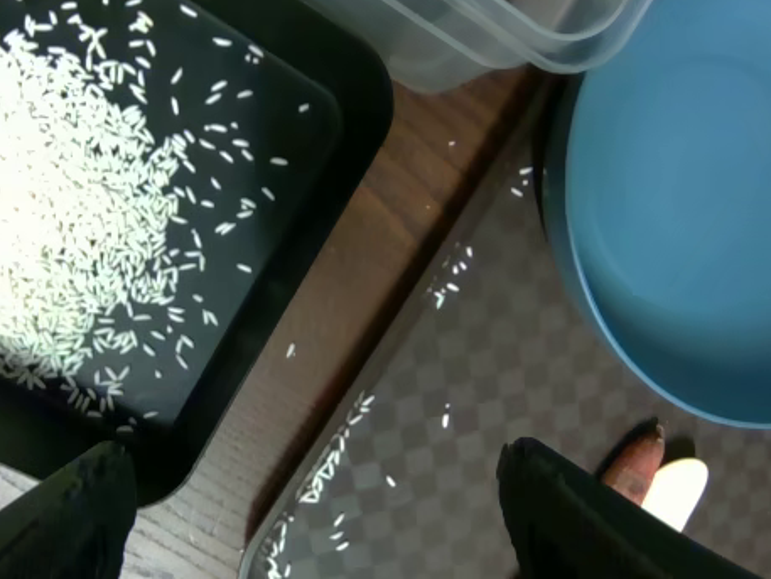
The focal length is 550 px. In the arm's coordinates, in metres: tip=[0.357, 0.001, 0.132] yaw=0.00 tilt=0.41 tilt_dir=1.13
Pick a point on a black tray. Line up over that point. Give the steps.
Black tray: at (318, 71)
Spot straight below the gripper: (255, 342)
Error right in the image ≈ 0.026 m
Error up in the image ≈ 0.104 m
Image right, in the arm's axes = (cos(yaw), sin(yaw)) = (cos(0.00), sin(0.00)) = (1.000, 0.000)
Image up, in the arm's axes = (-sin(yaw), cos(yaw)) = (0.000, 1.000)
Move = error right × image right + error up × image up = 0.026 × (1.000, 0.000) + 0.104 × (0.000, 1.000) = (0.026, 0.104) m
Goal = tip + move = (0.357, 0.001) + (0.026, 0.104) = (0.383, 0.105) m
Length of the move = √(0.026² + 0.104²) = 0.107 m
Lined up already (within 0.02 m)? 0.107 ≥ 0.02, so no
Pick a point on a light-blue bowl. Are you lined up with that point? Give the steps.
Light-blue bowl: at (697, 225)
Spot straight below the gripper: (255, 342)
Error right in the image ≈ 0.211 m
Error up in the image ≈ 0.046 m
Image right, in the arm's axes = (cos(yaw), sin(yaw)) = (cos(0.00), sin(0.00)) = (1.000, 0.000)
Image up, in the arm's axes = (-sin(yaw), cos(yaw)) = (0.000, 1.000)
Move = error right × image right + error up × image up = 0.211 × (1.000, 0.000) + 0.046 × (0.000, 1.000) = (0.211, 0.046) m
Goal = tip + move = (0.357, 0.001) + (0.211, 0.046) = (0.568, 0.047) m
Length of the move = √(0.211² + 0.046²) = 0.216 m
Lined up (within 0.02 m)? 0.216 ≥ 0.02, so no
